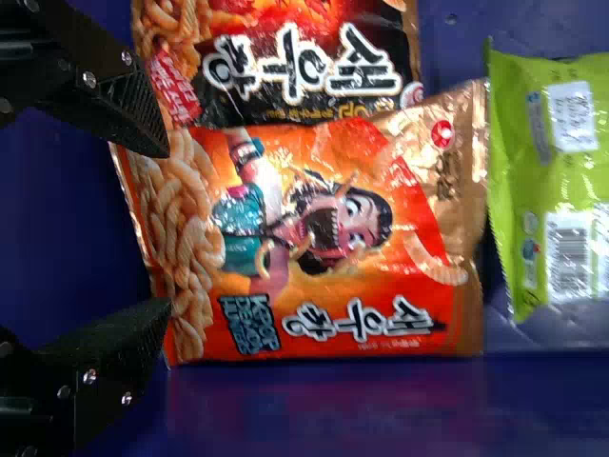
Q: What's the distance to the green bag located at [548, 190] from the camera position? In centimetres, please. No need to be exact.
A: 20 cm
Q: Find the distance between the orange snack bag located at [324, 258] and the camera. In centimetres, please. No need to be exact.
A: 21 cm
Q: distance camera point [226, 223]
In centimetres, please. No need to be exact.
A: 22 cm
Q: Estimate how far from the lens point [51, 265] is. In centimetres, please. No need to be exact.
A: 21 cm
Q: Tell me the distance from the viewpoint to point [439, 132]. In centimetres, please. No need to be exact.
A: 20 cm
Q: distance the orange snack bag located at [324, 258] and point [138, 212]
In centimetres, please. No need to be exact.
A: 12 cm
Q: I'm trying to figure out if point [470, 39] or point [501, 134] is closer to the camera. Which?
A: point [501, 134]
Q: What's the depth to point [138, 212]? In centimetres, please. No need to be exact.
A: 24 cm
